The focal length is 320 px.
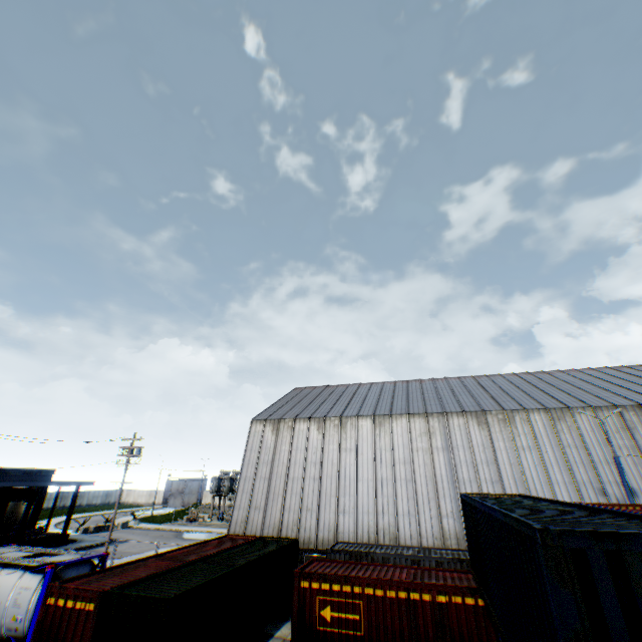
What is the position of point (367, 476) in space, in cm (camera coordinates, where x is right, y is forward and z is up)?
(359, 2470, -1200)

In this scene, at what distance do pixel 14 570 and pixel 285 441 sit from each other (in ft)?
57.3

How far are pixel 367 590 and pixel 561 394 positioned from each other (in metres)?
23.5

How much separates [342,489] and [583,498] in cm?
1571

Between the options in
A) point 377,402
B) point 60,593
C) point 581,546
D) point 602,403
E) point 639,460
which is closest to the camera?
point 581,546

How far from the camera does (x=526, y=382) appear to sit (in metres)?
31.8

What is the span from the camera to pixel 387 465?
24.8 metres

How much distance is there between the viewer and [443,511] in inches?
867

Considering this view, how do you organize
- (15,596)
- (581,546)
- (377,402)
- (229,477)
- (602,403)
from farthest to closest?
(229,477) > (377,402) > (602,403) > (15,596) > (581,546)

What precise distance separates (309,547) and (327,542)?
1.36 metres

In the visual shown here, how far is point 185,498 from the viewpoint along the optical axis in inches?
2982

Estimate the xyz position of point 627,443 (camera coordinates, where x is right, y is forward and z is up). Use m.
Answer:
(20.53, 21.50, -8.23)

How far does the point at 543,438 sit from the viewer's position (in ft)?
75.6

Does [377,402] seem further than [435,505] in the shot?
Yes

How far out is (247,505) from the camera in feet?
85.0

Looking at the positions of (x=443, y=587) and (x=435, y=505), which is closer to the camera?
(x=443, y=587)

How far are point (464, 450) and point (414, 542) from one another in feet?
23.7

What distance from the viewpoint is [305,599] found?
1326 centimetres

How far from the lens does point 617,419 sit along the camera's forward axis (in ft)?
73.8

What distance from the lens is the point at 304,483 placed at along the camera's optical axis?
25719mm

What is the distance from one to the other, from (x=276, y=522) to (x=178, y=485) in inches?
2603

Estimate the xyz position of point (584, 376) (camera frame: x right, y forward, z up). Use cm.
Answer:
(2572, 3136, -544)
